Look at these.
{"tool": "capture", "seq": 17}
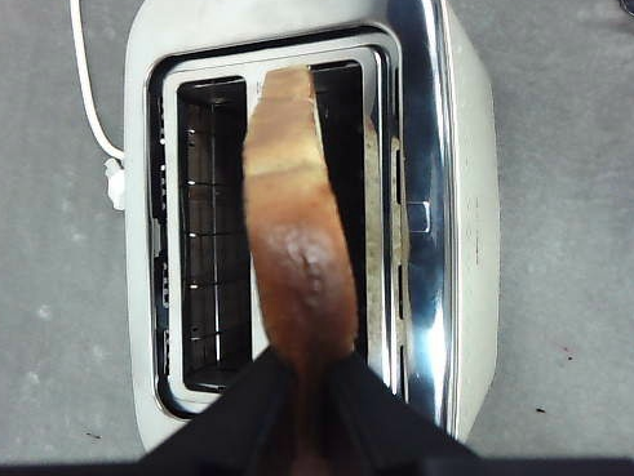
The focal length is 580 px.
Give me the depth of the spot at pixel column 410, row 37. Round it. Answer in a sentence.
The z-distance from the camera to the spot at pixel column 410, row 37 is 9 inches.

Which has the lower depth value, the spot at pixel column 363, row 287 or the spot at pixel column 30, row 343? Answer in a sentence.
Of the spot at pixel column 363, row 287 and the spot at pixel column 30, row 343, the shallower in depth is the spot at pixel column 363, row 287.

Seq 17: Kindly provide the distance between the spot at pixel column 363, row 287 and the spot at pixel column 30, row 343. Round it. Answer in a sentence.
The spot at pixel column 30, row 343 lies at a distance from the spot at pixel column 363, row 287 of about 17 inches.

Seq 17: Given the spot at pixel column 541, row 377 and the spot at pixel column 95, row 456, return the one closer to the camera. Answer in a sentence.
Comparing the spot at pixel column 541, row 377 with the spot at pixel column 95, row 456, the nearer to the camera is the spot at pixel column 541, row 377.

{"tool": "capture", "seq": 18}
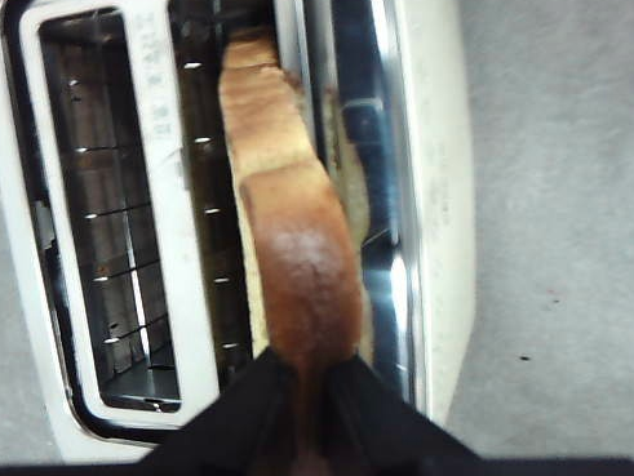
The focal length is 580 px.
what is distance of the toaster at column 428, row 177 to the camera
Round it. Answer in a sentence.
The camera sees the toaster at column 428, row 177 at a depth of 7 inches.

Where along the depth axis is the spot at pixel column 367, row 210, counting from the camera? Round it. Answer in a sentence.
From where the picture was taken, the spot at pixel column 367, row 210 is about 7 inches away.

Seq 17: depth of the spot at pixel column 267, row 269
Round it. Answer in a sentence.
The distance between the lens and the spot at pixel column 267, row 269 is 4 inches.

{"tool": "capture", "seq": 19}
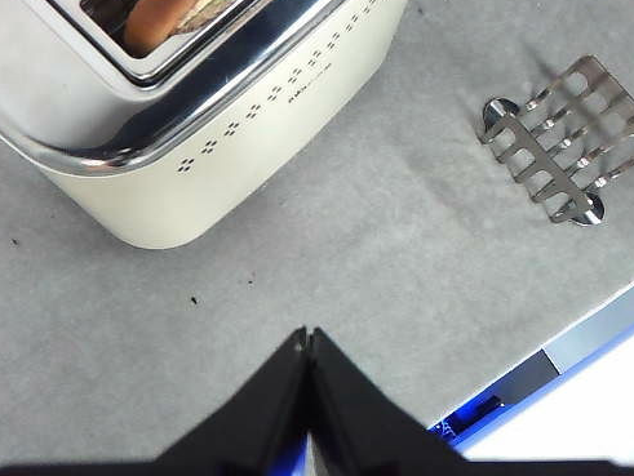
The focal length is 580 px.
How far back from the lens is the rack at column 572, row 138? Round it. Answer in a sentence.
By my estimate, the rack at column 572, row 138 is 17 inches from the camera.

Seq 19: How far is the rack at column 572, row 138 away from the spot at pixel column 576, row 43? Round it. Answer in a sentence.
The straight-line distance between the rack at column 572, row 138 and the spot at pixel column 576, row 43 is 3 inches.

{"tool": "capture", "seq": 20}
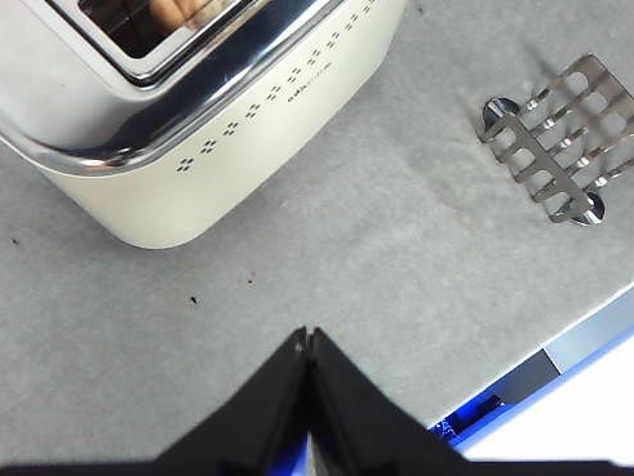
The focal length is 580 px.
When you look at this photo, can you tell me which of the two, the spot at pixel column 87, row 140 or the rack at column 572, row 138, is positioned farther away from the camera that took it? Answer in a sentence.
Comparing the spot at pixel column 87, row 140 with the rack at column 572, row 138, the object at greater depth is the rack at column 572, row 138.

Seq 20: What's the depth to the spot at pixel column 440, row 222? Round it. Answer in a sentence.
The z-distance from the camera to the spot at pixel column 440, row 222 is 16 inches.

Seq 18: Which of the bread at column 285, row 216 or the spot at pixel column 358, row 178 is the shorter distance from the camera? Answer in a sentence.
Of the bread at column 285, row 216 and the spot at pixel column 358, row 178, nearest the camera position is the bread at column 285, row 216.

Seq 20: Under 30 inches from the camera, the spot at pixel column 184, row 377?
yes

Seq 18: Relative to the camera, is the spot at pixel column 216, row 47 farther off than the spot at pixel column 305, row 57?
yes

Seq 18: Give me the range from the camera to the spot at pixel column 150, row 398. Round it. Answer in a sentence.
The camera is separated from the spot at pixel column 150, row 398 by 9 inches.

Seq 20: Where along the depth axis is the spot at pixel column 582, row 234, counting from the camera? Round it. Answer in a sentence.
Relative to the camera, the spot at pixel column 582, row 234 sits at a depth of 17 inches.

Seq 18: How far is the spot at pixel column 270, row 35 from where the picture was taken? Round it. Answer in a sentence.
Measured from the camera, the spot at pixel column 270, row 35 is 7 inches away.

